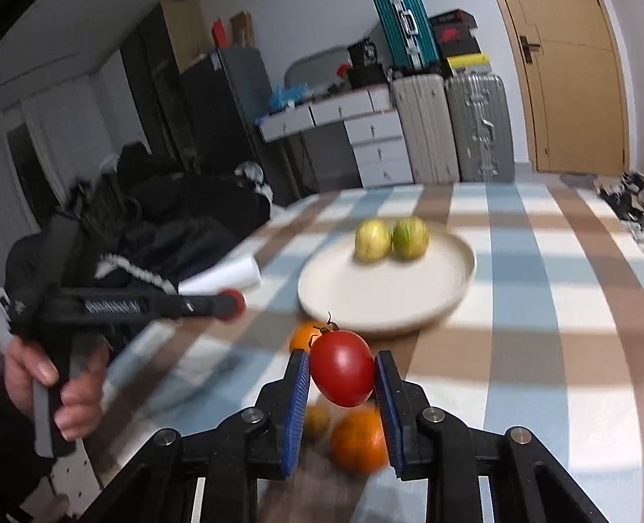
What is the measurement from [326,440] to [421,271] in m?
0.213

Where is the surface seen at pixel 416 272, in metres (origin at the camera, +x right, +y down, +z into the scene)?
(0.106, 0.012, 0.319)

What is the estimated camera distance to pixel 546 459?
0.043 meters

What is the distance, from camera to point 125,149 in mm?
705

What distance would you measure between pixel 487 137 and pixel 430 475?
5.784 feet

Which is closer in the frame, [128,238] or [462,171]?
[128,238]

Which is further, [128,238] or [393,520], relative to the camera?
[128,238]

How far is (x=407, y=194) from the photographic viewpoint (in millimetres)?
564

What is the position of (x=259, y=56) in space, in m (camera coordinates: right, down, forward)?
(-0.558, -1.753, 2.010)

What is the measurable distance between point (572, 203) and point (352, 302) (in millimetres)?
424

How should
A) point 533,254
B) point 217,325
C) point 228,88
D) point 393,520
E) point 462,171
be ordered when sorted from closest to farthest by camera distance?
1. point 393,520
2. point 533,254
3. point 217,325
4. point 462,171
5. point 228,88

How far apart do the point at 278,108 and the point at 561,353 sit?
7.163 feet

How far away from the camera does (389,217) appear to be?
0.487 meters

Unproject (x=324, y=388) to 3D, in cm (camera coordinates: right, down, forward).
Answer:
(0.1, 5.2, 11.3)

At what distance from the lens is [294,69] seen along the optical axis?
6.525ft

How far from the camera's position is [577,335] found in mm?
173

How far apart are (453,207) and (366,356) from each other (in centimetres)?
41.6

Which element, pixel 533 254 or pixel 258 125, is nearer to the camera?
pixel 533 254

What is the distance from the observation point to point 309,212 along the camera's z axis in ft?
2.081

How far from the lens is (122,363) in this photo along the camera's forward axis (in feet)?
1.139

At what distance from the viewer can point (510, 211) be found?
388 mm

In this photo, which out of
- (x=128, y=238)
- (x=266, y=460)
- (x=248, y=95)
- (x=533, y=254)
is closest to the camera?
(x=266, y=460)

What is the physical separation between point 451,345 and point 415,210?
312mm
